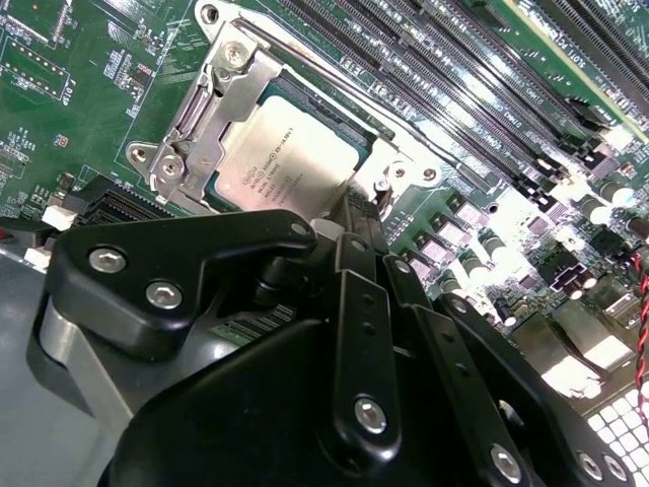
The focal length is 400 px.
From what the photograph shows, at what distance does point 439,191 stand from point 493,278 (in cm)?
5.2

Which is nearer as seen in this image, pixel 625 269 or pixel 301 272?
pixel 301 272

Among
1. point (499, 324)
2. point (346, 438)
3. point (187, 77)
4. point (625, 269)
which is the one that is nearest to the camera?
point (346, 438)

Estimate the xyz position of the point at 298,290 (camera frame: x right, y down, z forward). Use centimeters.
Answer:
(-0.7, 1.4, 11.2)

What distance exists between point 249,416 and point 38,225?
0.128 m

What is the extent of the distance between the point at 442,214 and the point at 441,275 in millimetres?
30

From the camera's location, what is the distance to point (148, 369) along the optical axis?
0.070 metres

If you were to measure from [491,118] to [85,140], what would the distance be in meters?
0.145

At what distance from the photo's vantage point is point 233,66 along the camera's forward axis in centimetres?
12.8

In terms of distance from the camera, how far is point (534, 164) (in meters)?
0.148

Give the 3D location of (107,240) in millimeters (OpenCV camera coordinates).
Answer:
(-41, 0, 76)

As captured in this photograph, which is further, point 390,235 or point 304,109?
point 390,235

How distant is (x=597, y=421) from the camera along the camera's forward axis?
0.167 metres

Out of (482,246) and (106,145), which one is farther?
(482,246)

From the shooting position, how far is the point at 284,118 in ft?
0.439

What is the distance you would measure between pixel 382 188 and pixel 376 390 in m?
0.096

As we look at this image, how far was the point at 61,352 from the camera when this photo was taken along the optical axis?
0.245ft

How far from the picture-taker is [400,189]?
15.1 cm

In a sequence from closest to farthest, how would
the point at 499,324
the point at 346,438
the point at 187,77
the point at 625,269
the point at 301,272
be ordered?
the point at 346,438 → the point at 301,272 → the point at 187,77 → the point at 625,269 → the point at 499,324

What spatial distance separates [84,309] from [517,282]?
0.170 metres

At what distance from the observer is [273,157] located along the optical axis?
140mm

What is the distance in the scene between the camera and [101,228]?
78 millimetres

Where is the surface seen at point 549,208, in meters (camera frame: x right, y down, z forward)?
(0.081, -0.012, 0.142)
